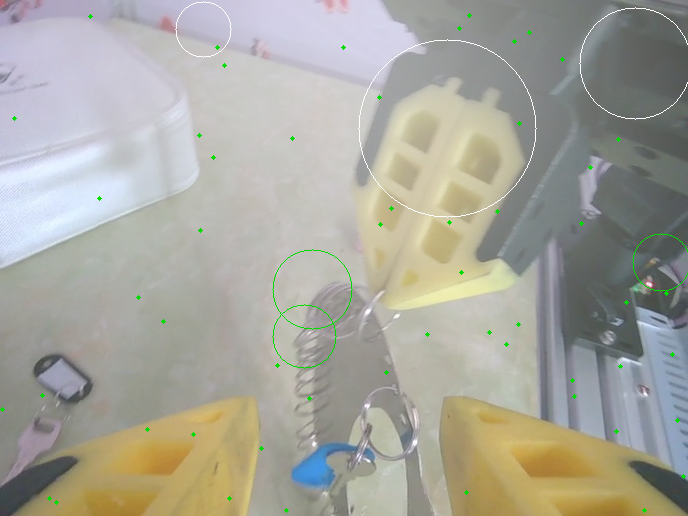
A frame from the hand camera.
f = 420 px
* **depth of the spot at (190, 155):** 17 inches
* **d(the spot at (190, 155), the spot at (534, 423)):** 17 inches
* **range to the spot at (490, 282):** 4 inches
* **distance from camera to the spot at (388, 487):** 11 inches
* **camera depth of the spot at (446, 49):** 4 inches
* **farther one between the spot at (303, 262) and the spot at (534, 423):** The spot at (303, 262)
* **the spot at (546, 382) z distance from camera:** 14 inches
